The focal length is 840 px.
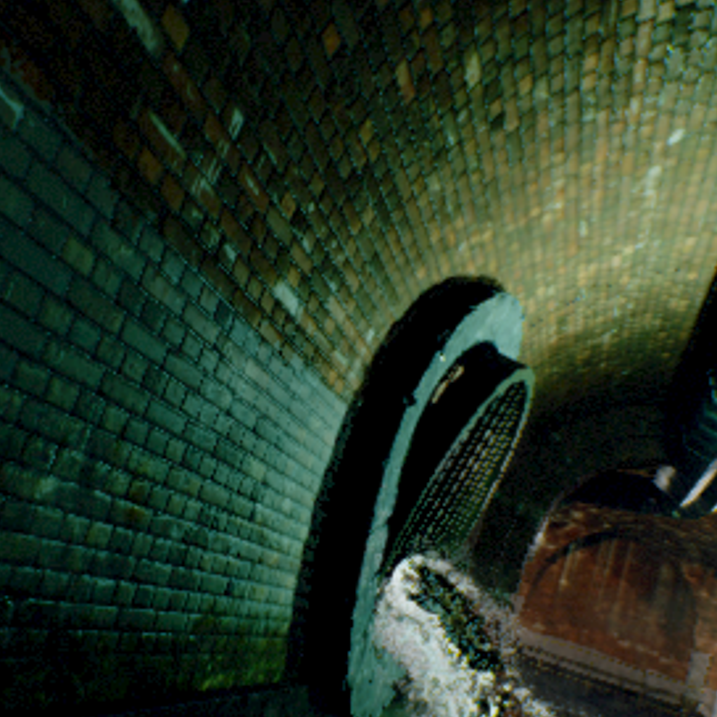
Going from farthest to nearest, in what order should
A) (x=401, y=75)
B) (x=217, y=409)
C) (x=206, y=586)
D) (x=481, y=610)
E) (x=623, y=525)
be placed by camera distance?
(x=623, y=525) → (x=481, y=610) → (x=401, y=75) → (x=206, y=586) → (x=217, y=409)

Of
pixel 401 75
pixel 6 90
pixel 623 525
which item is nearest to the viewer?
pixel 6 90

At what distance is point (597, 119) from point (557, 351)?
12.8 feet

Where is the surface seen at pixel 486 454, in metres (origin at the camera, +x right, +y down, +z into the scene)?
(1.00, 0.81, 7.09)

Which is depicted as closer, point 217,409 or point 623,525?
point 217,409

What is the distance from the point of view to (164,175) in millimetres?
2621

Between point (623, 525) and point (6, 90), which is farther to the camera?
point (623, 525)

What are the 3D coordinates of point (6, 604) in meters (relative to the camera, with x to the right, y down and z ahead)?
(-1.03, 0.72, 2.31)

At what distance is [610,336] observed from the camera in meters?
9.09

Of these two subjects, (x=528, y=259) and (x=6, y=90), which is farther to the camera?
(x=528, y=259)

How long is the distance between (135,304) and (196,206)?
1.40 feet

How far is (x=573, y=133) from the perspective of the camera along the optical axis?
536 centimetres

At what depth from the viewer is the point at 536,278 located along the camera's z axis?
23.0 feet

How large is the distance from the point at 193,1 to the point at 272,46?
1.67ft

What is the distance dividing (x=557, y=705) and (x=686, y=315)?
1693 centimetres

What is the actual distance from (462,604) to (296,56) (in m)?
9.62

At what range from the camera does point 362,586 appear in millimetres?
5100

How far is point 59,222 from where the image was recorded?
2.20m

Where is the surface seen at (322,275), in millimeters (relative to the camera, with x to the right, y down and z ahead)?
(-194, -384, 4053)

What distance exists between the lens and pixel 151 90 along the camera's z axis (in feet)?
8.05

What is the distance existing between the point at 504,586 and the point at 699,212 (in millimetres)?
6452

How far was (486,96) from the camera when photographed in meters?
4.54

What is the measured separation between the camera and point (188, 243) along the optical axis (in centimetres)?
285
